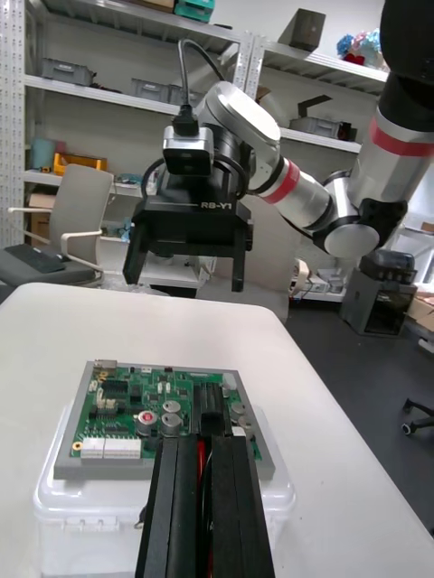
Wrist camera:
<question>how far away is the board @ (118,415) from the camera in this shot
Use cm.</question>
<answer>35.5cm</answer>
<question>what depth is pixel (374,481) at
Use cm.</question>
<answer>53.0cm</answer>
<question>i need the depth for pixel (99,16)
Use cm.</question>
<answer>220.3cm</answer>
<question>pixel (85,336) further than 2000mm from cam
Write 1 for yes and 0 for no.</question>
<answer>0</answer>
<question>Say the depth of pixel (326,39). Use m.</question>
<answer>2.695m</answer>
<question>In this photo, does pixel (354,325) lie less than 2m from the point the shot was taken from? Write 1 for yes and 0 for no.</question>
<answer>0</answer>
